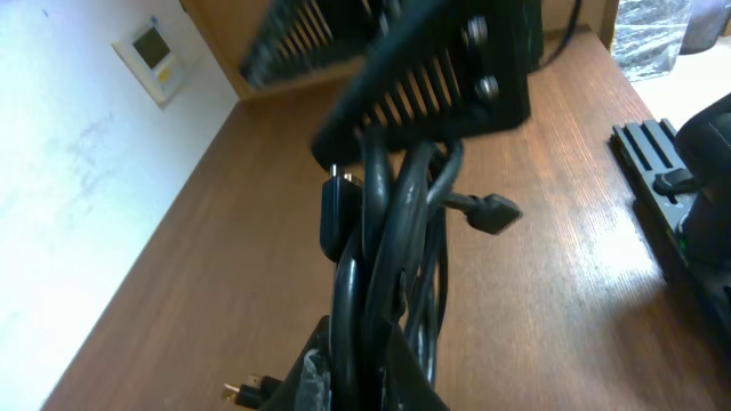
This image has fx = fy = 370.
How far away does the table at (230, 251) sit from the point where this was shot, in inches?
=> 22.6 in
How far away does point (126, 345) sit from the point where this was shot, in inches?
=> 19.9 in
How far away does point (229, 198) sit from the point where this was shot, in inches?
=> 26.6 in
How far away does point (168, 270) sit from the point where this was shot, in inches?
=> 23.2 in
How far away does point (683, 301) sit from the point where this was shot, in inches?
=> 13.3 in
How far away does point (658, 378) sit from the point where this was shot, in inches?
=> 12.0 in
